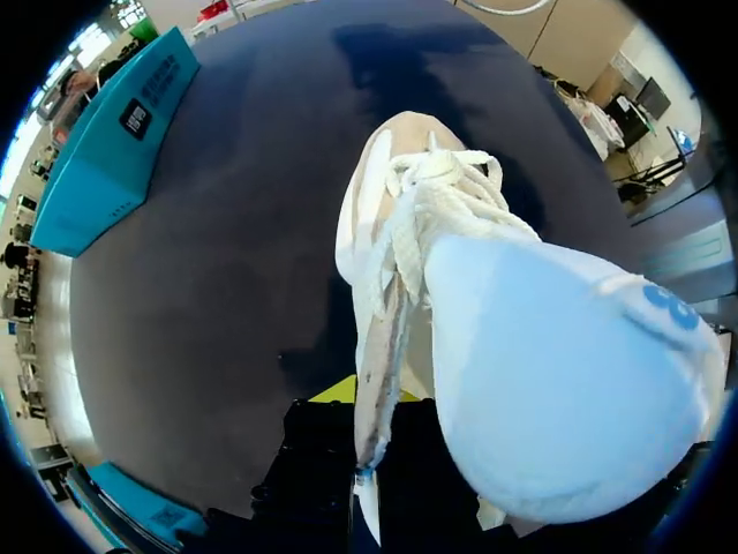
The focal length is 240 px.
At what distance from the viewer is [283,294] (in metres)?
0.180

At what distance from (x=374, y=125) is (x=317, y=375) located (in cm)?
22.8

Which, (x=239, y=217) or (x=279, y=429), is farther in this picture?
(x=239, y=217)

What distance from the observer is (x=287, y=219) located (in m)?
0.189

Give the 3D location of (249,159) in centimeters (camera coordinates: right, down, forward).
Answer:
(-11.7, -12.2, 20.1)

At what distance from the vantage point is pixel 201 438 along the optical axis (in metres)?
0.161

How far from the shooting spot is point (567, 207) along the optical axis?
0.603ft

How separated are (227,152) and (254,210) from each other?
0.304ft

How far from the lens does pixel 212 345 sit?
17.5cm

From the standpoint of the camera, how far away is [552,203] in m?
0.185

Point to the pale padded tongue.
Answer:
(555, 381)

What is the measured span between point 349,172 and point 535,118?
26.2 cm

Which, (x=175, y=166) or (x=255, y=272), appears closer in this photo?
(x=255, y=272)

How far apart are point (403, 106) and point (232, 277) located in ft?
0.774

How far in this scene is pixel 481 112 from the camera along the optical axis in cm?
20.4

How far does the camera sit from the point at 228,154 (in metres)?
0.204

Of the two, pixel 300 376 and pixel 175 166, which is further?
pixel 175 166

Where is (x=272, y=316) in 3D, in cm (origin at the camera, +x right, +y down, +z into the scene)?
(-7.3, 2.6, 17.8)
